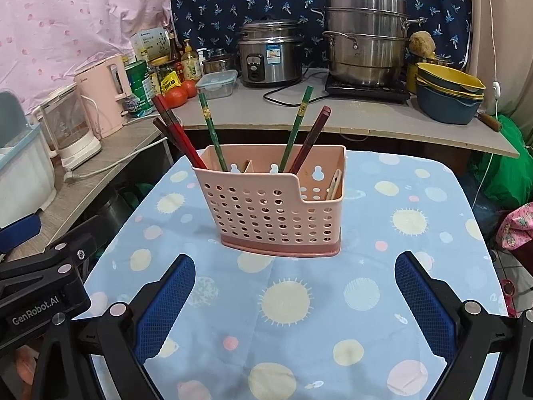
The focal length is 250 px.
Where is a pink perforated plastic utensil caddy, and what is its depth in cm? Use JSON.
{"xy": [261, 212], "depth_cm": 30.6}
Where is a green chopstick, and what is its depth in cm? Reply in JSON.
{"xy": [290, 143], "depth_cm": 30.6}
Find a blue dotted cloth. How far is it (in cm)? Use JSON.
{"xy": [275, 347], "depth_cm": 24.6}
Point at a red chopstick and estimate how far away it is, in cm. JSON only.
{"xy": [326, 111], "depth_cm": 21.9}
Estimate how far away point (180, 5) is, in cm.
92.2
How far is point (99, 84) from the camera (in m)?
0.534
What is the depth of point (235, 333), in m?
0.262
